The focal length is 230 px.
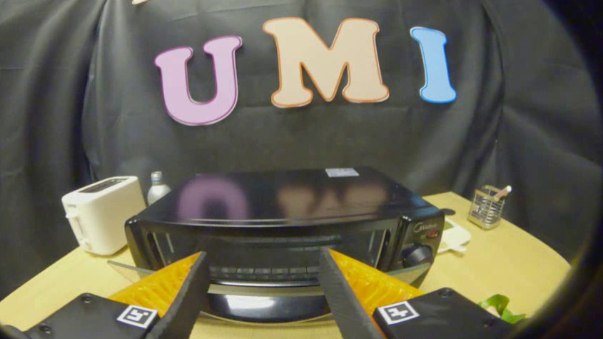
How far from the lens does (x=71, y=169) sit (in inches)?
20.47

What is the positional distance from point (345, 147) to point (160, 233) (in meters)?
0.579

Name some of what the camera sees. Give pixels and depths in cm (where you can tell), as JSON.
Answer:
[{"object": "black toaster oven", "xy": [299, 198], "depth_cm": 25.3}, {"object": "white toaster", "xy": [103, 212], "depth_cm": 36.5}, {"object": "small bottle", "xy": [158, 185], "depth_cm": 48.1}, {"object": "wire holder", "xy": [487, 206]}]

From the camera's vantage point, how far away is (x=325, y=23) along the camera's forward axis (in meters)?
0.570

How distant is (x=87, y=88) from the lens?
54.8 cm

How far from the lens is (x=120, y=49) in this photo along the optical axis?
0.545m

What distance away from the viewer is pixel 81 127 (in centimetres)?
56.9

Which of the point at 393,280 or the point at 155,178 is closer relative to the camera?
the point at 393,280

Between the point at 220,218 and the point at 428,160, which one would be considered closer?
the point at 220,218

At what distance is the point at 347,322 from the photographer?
84 millimetres

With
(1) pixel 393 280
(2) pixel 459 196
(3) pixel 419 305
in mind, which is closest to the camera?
(3) pixel 419 305

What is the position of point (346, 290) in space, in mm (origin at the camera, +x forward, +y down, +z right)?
(98, 67, 24)

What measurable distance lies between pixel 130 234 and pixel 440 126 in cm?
84.2

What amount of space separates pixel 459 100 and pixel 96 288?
1.137 metres

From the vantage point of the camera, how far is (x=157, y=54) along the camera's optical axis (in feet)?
1.878

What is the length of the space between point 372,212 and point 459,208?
0.590 meters

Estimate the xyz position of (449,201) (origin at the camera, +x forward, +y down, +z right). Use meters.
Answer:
(0.659, 0.122, 0.495)

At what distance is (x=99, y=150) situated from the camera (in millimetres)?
621
